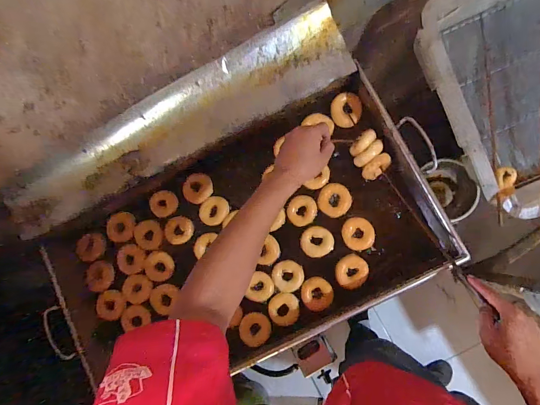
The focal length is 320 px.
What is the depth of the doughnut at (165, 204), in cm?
77.9
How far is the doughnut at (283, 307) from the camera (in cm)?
73.7
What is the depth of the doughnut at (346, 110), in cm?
75.1
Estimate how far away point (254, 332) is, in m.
0.732
